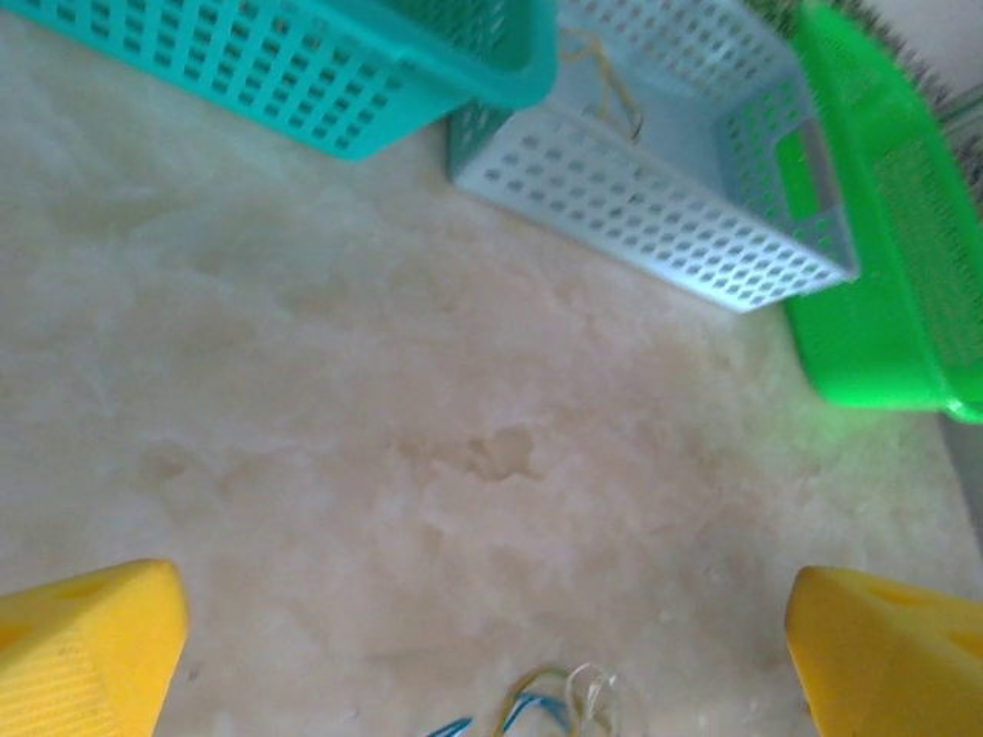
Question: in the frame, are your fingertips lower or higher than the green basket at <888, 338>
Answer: Lower.

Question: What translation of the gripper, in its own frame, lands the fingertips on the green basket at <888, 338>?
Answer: 11.1 inches right; 3.6 inches down; 12.7 inches forward.

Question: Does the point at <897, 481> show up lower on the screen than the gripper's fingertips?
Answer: No.

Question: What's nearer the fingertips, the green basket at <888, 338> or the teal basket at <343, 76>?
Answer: The teal basket.

